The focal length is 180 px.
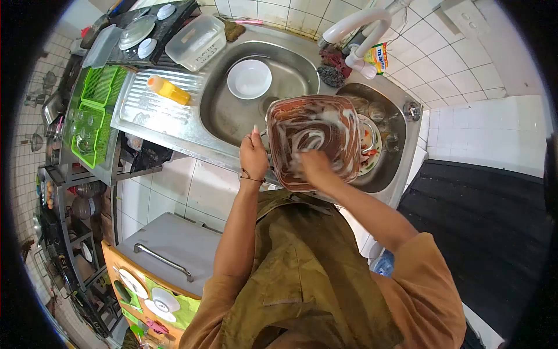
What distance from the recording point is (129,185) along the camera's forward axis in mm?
1228

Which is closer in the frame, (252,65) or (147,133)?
(147,133)

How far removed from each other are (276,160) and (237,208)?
0.204 meters

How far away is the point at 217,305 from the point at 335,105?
56.6cm

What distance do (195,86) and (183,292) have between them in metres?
0.803

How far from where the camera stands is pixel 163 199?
1286 mm

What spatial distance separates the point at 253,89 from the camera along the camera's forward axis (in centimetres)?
57.1

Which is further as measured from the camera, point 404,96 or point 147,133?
point 404,96

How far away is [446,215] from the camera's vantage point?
36.78 inches

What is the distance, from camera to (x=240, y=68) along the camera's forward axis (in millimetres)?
566

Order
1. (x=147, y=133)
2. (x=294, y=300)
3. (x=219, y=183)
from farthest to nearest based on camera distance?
(x=219, y=183), (x=147, y=133), (x=294, y=300)

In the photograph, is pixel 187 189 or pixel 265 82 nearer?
pixel 265 82

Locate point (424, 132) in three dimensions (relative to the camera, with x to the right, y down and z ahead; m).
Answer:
(1.468, -0.474, 1.400)

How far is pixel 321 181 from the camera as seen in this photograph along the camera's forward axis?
41.1 cm

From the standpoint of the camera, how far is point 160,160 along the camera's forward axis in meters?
0.734

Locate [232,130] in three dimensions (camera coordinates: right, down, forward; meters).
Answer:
(-0.191, -0.173, 0.620)

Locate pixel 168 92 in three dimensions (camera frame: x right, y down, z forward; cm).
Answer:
(-30.0, -22.2, 35.4)

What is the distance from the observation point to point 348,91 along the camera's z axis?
572 mm

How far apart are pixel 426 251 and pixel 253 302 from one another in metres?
0.301

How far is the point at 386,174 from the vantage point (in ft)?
1.997

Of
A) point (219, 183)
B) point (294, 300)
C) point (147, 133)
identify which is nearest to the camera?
point (294, 300)

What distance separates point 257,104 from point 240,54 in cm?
20.9

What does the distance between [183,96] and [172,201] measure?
1.161 meters
